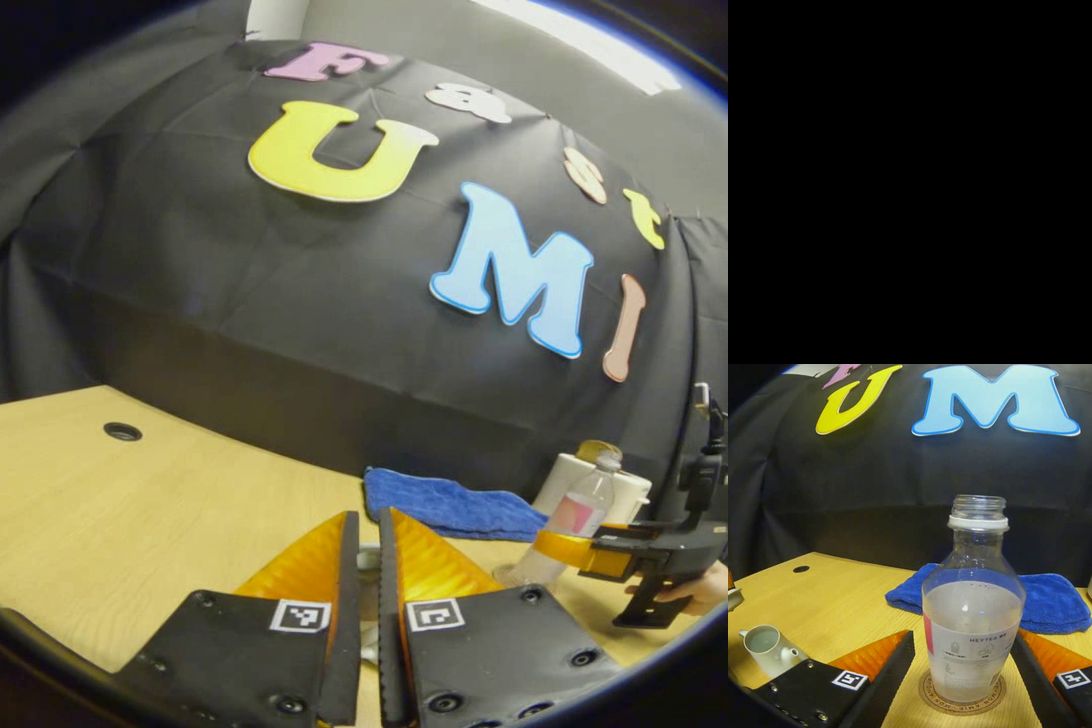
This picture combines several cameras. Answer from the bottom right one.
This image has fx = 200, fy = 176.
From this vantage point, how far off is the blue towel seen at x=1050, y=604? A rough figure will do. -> ~23 centimeters
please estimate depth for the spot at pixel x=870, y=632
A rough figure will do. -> ~26 centimeters
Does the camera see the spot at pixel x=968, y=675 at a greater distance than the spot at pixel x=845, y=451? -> No
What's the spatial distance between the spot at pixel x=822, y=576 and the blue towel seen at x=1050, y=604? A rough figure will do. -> ~52 centimeters
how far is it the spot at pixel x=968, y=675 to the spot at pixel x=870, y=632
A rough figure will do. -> ~20 centimeters
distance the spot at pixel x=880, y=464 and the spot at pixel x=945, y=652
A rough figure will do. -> ~45 centimeters
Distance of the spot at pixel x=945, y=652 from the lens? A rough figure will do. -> ~9 centimeters
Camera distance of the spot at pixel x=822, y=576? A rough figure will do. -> ~47 centimeters
